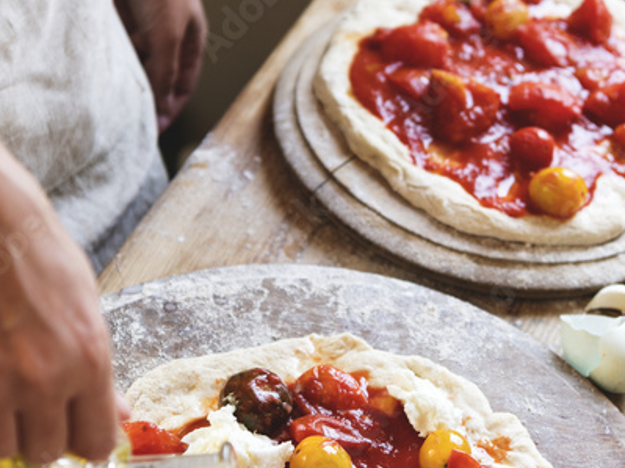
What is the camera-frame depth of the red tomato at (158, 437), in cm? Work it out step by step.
Edges: (122, 424), (186, 448)
Physical span across the line of sight ≈ 9.6 cm
Apparent span = √((186 - 122)² + (448 - 424)²) = 68 px
Focal length ≈ 1220 px
Distance = focal length × physical span / apparent span = 1220 × 9.6 / 68 = 172.2 cm
